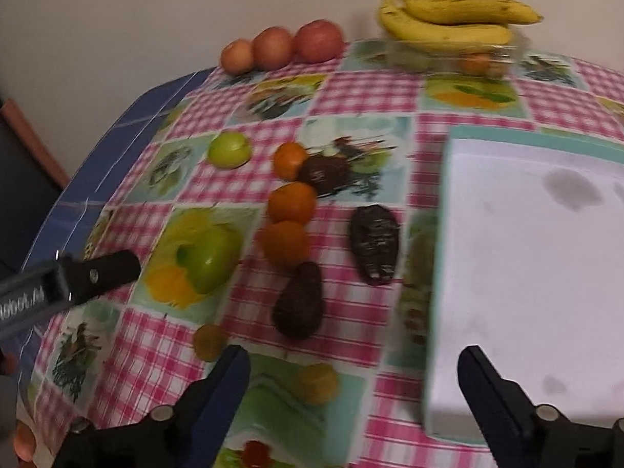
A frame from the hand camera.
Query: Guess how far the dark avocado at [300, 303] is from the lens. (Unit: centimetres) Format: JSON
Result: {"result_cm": 18}
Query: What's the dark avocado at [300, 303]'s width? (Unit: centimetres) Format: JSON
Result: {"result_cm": 3}
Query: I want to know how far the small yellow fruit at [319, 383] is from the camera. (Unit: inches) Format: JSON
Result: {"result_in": 7}
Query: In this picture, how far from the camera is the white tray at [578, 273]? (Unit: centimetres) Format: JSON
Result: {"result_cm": 18}
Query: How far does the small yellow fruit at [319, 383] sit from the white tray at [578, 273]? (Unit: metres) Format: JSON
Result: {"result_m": 0.19}
